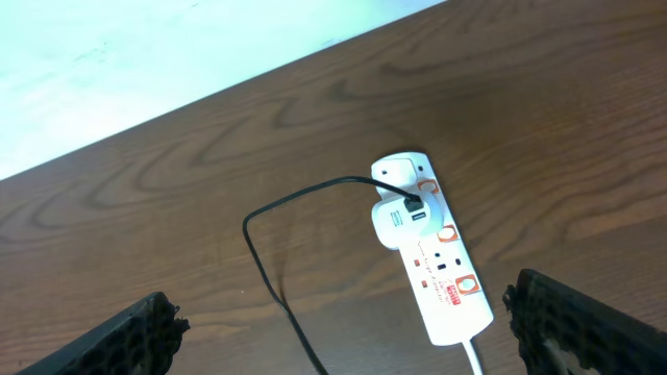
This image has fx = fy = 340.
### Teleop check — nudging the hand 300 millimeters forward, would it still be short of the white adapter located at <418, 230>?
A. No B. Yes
A. No

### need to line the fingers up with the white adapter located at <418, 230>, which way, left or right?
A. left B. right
B. right

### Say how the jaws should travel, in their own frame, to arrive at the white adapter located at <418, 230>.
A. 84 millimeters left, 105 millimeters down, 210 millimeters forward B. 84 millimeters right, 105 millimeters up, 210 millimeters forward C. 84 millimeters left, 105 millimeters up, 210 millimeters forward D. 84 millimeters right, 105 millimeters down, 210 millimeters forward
D. 84 millimeters right, 105 millimeters down, 210 millimeters forward

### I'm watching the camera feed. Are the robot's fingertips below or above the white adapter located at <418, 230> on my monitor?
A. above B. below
B. below

